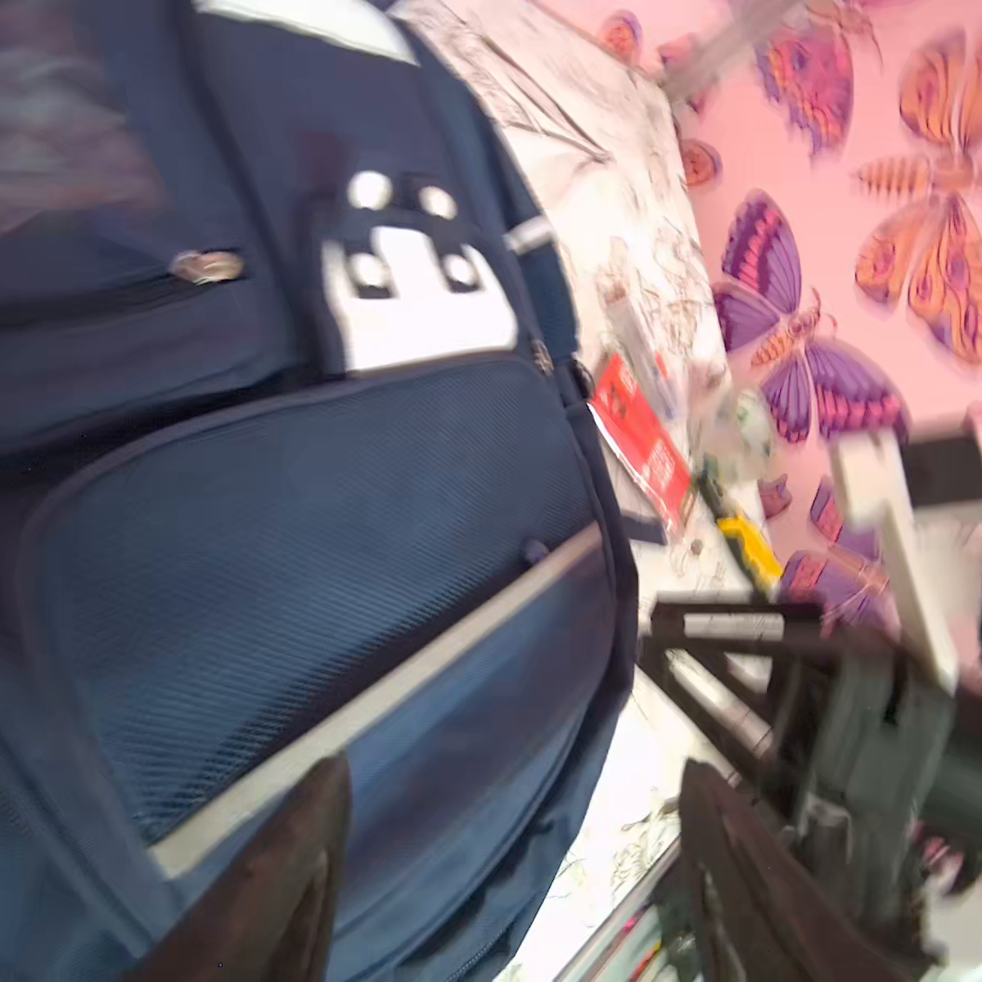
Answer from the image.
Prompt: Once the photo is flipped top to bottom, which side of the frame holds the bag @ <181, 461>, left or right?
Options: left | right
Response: left

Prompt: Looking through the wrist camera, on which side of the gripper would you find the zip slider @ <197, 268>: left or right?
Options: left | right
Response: left

